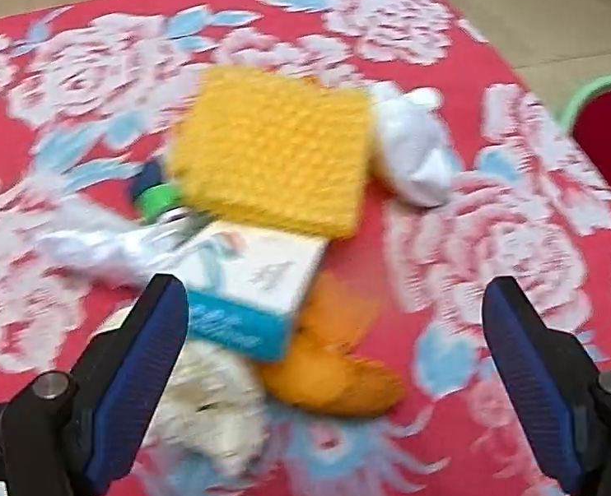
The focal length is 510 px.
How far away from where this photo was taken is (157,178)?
9.47 inches

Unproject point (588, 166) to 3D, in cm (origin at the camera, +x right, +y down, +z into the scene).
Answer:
(18.8, -4.8, 29.6)

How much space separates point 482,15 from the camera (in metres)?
1.413

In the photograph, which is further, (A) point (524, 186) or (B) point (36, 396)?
(A) point (524, 186)

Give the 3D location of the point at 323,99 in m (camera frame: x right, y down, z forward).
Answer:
(0.008, -0.071, 0.235)

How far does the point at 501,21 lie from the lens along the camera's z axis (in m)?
1.409

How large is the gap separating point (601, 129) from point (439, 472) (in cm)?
35.7

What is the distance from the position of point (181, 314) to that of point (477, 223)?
0.194 m

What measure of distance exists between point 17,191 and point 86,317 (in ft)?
0.312

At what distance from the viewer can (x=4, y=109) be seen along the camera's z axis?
0.955 feet

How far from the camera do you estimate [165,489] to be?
7.19 inches

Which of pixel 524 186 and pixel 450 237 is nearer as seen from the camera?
pixel 450 237

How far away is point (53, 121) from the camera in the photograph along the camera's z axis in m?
0.288

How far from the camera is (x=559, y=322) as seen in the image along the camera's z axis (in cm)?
23.3

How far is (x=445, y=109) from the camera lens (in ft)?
1.038

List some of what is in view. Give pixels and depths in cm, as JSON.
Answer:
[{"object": "yellow bumpy sponge", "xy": [276, 152], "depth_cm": 22.4}, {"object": "crumpled paper ball", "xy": [214, 400], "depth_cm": 17.2}, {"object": "small blue-and-white box", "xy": [257, 281], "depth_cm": 18.8}, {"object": "crumpled white wrapper", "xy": [100, 248], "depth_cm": 20.8}]

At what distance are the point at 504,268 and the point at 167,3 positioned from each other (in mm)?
324

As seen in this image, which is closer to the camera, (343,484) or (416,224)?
(343,484)
